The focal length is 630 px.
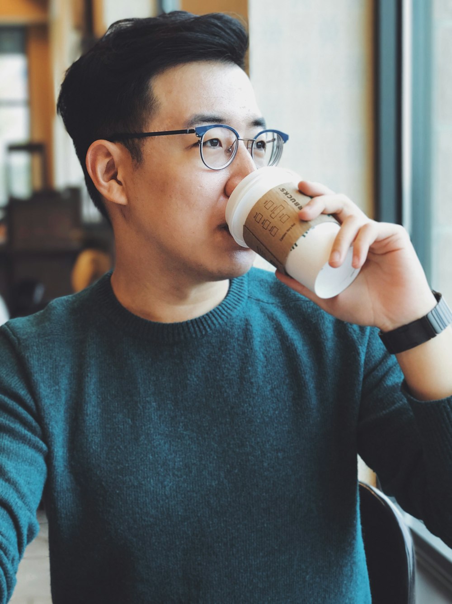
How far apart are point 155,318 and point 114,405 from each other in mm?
162

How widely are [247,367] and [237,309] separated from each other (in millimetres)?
105

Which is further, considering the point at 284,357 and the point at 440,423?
the point at 284,357

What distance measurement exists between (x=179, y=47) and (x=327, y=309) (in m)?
0.48

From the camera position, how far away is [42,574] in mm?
2047

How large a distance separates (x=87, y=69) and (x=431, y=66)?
0.89 meters

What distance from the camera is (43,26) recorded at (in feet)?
34.1

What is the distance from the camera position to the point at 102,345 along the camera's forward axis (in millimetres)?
1069

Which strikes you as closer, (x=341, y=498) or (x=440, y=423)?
(x=440, y=423)

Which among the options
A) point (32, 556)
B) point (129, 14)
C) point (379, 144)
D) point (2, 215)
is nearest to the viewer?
point (379, 144)

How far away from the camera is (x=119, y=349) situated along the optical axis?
3.47 feet

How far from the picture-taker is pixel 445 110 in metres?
1.55

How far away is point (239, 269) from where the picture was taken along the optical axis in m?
0.98

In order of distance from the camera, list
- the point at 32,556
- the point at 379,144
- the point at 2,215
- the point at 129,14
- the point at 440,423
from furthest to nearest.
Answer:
the point at 2,215 > the point at 129,14 > the point at 32,556 > the point at 379,144 > the point at 440,423

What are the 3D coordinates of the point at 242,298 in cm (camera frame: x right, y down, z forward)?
(3, -1, 110)

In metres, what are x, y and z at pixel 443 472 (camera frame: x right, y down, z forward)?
(0.30, 0.23, 0.87)

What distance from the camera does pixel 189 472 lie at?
3.25 ft

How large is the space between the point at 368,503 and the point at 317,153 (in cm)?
91

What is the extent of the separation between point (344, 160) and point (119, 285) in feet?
2.52

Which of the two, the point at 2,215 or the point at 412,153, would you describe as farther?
the point at 2,215

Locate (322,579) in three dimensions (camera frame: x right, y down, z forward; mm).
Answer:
(153, 437, 998)

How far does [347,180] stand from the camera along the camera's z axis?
1.62 m

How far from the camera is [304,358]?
1.04 m
